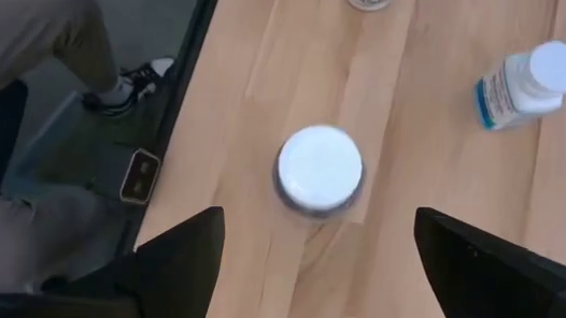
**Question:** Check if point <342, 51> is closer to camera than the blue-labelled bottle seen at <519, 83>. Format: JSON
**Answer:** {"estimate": false}

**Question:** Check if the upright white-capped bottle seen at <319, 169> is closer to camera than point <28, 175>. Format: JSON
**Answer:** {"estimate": true}

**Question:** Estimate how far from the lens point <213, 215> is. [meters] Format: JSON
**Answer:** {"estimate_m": 0.098}

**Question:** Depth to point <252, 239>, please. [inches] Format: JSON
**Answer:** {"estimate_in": 12.2}

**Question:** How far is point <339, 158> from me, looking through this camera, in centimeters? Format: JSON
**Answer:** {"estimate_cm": 20.5}

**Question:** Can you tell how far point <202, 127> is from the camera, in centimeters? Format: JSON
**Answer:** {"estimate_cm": 33.5}

